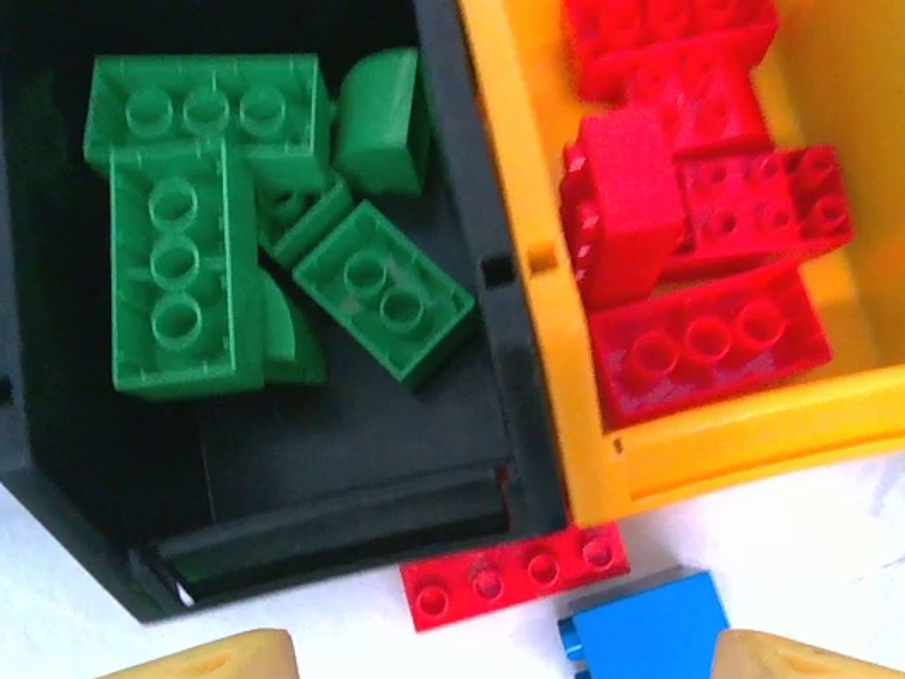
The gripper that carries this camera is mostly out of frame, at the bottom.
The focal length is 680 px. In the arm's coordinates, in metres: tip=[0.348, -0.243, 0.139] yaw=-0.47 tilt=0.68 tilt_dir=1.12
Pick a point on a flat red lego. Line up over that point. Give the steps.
Flat red lego: at (513, 578)
Going straight down, the gripper lands at: (508, 616)
Offset right in the image: about 0.002 m
Offset up in the image: about 0.010 m
Image right, in the arm's axes = (cos(yaw), sin(yaw)) = (cos(-0.47), sin(-0.47)) = (0.892, -0.453)
Image up, in the arm's axes = (-sin(yaw), cos(yaw)) = (0.453, 0.892)
Move = offset right * image right + offset up * image up = 0.002 * (0.892, -0.453) + 0.010 * (0.453, 0.892) = (0.006, 0.008) m
New position = tip + move = (0.348, -0.243) + (0.006, 0.008) = (0.354, -0.235) m
Length of the move = sqrt(0.006^2 + 0.008^2) = 0.010 m
Lined up already (within 0.02 m)? 0.010 < 0.02, so yes
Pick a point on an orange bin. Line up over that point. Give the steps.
Orange bin: at (784, 438)
Going straight down, the gripper lands at: (508, 616)
Offset right in the image: about 0.071 m
Offset up in the image: about 0.045 m
Image right, in the arm's axes = (cos(yaw), sin(yaw)) = (cos(-0.47), sin(-0.47)) = (0.892, -0.453)
Image up, in the arm's axes = (-sin(yaw), cos(yaw)) = (0.453, 0.892)
Move = offset right * image right + offset up * image up = 0.071 * (0.892, -0.453) + 0.045 * (0.453, 0.892) = (0.084, 0.008) m
New position = tip + move = (0.348, -0.243) + (0.084, 0.008) = (0.432, -0.235) m
Length of the move = sqrt(0.084^2 + 0.008^2) = 0.084 m
Lined up already (within 0.02 m)? 0.084 >= 0.02, so no
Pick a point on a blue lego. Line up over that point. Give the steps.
Blue lego: at (647, 648)
Going straight down, the gripper lands at: (508, 616)
Offset right in the image: about 0.036 m
Offset up in the image: about -0.007 m
Image right, in the arm's axes = (cos(yaw), sin(yaw)) = (cos(-0.47), sin(-0.47)) = (0.892, -0.453)
Image up, in the arm's axes = (-sin(yaw), cos(yaw)) = (0.453, 0.892)
Move = offset right * image right + offset up * image up = 0.036 * (0.892, -0.453) + (-0.007) * (0.453, 0.892) = (0.029, -0.023) m
New position = tip + move = (0.348, -0.243) + (0.029, -0.023) = (0.377, -0.266) m
Length of the move = sqrt(0.029^2 + (-0.023)^2) = 0.037 m
Lined up already (within 0.02 m)? 0.037 >= 0.02, so no
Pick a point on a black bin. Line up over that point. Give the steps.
Black bin: at (329, 537)
Going straight down, the gripper lands at: (508, 616)
Offset right in the image: about -0.045 m
Offset up in the image: about 0.021 m
Image right, in the arm's axes = (cos(yaw), sin(yaw)) = (cos(-0.47), sin(-0.47)) = (0.892, -0.453)
Image up, in the arm's axes = (-sin(yaw), cos(yaw)) = (0.453, 0.892)
Move = offset right * image right + offset up * image up = -0.045 * (0.892, -0.453) + 0.021 * (0.453, 0.892) = (-0.031, 0.039) m
New position = tip + move = (0.348, -0.243) + (-0.031, 0.039) = (0.317, -0.204) m
Length of the move = sqrt((-0.031)^2 + 0.039^2) = 0.050 m
Lined up already (within 0.02 m)? 0.050 >= 0.02, so no
